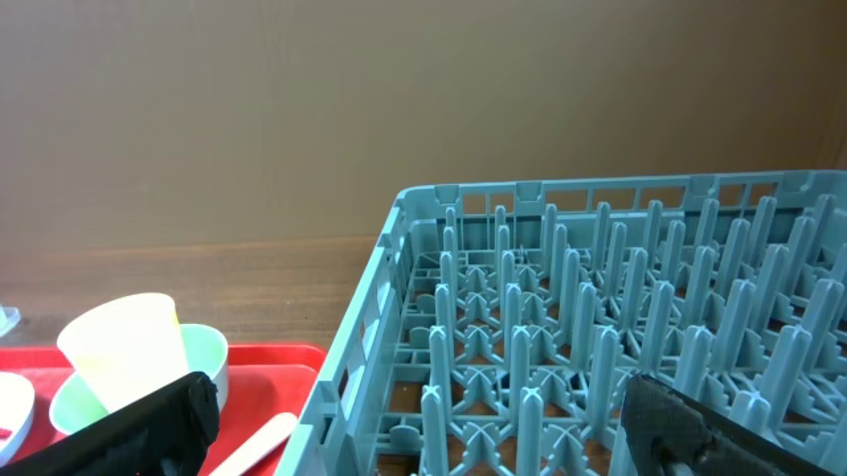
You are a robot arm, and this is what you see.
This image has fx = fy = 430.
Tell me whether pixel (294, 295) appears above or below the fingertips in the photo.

In the photo, pixel (294, 295) is above the fingertips.

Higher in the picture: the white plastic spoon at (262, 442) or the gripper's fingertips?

In the picture, the gripper's fingertips appear higher than the white plastic spoon at (262, 442).

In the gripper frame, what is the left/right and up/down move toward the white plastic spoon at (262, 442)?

Shift 11.3cm to the left and 18.9cm down.

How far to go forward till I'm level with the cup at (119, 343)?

It's 16.6cm.

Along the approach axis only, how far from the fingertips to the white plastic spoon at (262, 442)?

14.4cm more.

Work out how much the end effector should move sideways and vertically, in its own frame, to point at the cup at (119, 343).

Move the gripper 21.0cm to the left and 12.0cm down.

